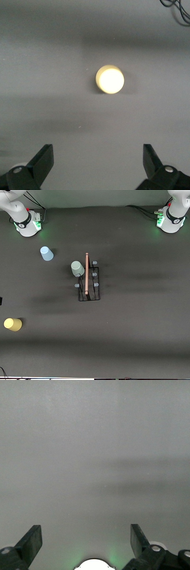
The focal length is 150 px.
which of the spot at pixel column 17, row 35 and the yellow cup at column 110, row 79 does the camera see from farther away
The spot at pixel column 17, row 35 sits farther back.
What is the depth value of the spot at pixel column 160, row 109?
It's roughly 449mm from the lens.
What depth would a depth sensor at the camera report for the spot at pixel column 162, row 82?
About 433mm from the camera.
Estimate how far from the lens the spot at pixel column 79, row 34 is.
Roughly 415mm.
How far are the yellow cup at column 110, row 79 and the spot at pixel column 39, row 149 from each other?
317mm
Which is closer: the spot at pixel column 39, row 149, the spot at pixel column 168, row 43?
The spot at pixel column 168, row 43 is the nearer one.
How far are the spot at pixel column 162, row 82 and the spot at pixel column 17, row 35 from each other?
About 421mm.
